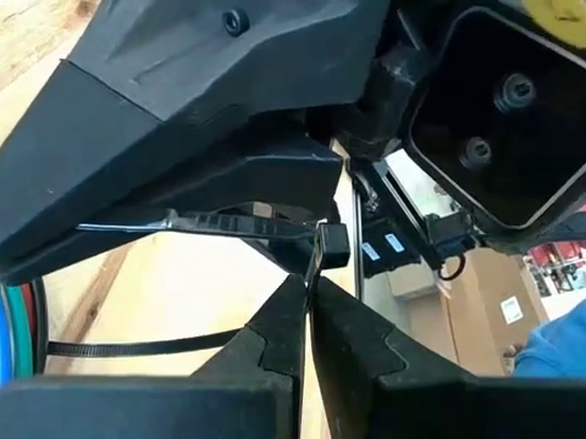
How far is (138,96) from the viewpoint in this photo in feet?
0.230

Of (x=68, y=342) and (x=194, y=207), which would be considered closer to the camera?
(x=194, y=207)

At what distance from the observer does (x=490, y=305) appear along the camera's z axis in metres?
2.799

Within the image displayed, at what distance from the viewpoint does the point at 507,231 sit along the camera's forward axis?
10.8 centimetres

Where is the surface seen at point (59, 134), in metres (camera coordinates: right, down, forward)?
(-0.042, -0.015, 0.068)

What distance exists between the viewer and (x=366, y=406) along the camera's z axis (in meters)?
0.059

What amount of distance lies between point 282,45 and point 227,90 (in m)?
0.013

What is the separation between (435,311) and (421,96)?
9.193ft

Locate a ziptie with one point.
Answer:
[143,345]

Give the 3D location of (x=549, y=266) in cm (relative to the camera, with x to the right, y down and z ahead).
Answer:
(220.6, 40.5, 353.4)

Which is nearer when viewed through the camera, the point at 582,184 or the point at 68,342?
the point at 582,184

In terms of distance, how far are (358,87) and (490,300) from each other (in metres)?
3.109

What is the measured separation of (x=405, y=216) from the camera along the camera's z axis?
0.622 metres

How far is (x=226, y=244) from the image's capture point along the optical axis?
25.9cm

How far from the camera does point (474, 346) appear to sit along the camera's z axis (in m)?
2.570

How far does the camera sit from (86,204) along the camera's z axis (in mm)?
66

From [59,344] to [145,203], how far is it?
0.324 ft

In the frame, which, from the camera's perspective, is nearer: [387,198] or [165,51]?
[165,51]
